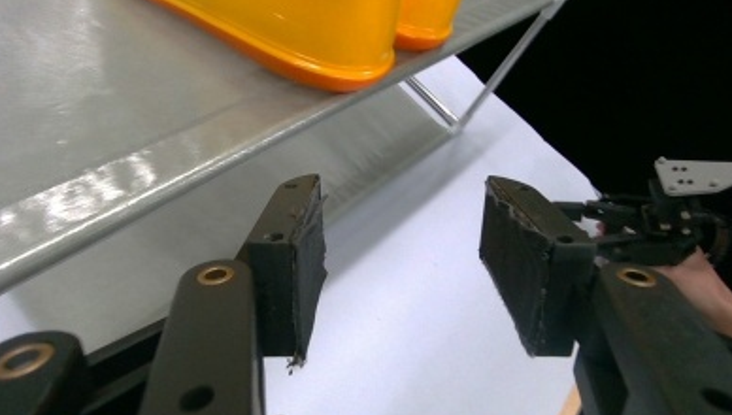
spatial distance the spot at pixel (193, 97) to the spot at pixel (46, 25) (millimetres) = 67
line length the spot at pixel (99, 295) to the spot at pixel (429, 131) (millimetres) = 363
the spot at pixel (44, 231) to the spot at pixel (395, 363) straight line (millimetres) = 271
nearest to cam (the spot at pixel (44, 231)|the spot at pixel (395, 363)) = spot at pixel (44, 231)
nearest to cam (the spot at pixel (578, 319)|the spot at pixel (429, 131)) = spot at pixel (578, 319)
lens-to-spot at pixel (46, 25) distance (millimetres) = 177
